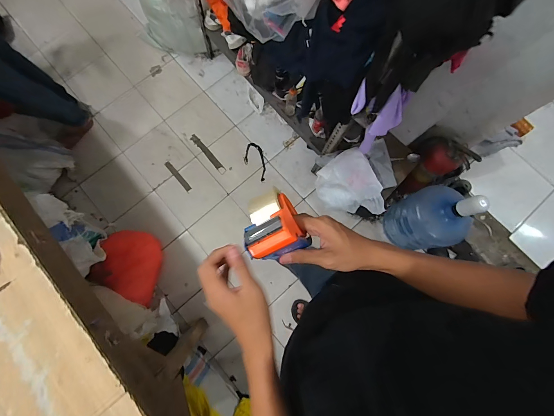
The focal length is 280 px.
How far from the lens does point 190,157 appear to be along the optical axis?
1631 millimetres

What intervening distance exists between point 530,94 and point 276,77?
940 mm

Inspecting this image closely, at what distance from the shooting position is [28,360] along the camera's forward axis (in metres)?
0.68

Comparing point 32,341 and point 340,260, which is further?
point 32,341

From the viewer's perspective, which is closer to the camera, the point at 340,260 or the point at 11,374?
the point at 340,260

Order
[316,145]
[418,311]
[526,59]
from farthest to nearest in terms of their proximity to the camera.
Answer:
1. [316,145]
2. [526,59]
3. [418,311]

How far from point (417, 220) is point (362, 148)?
1.306ft

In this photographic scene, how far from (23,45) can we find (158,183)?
3.709 ft

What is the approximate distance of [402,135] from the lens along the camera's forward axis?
1.26 metres

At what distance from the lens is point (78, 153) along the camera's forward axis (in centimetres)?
154.1

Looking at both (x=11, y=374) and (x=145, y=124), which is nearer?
(x=11, y=374)

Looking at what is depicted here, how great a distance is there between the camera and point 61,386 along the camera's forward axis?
66.3 cm

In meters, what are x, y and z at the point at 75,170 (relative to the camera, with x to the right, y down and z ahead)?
(-1.096, -0.202, 1.541)

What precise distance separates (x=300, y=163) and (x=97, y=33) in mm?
1448

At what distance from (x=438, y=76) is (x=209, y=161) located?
45.83 inches

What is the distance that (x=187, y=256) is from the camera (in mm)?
1546

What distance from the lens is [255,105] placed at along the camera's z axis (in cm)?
165.9

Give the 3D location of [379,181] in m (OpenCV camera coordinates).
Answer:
(0.455, -0.118, 1.249)

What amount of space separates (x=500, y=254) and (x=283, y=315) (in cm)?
113.8

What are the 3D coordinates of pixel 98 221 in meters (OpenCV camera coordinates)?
(-0.943, 0.072, 1.492)

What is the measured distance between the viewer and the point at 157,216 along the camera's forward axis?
1549 millimetres

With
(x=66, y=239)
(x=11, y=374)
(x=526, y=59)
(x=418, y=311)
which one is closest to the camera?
(x=418, y=311)

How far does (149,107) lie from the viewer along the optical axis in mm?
1663
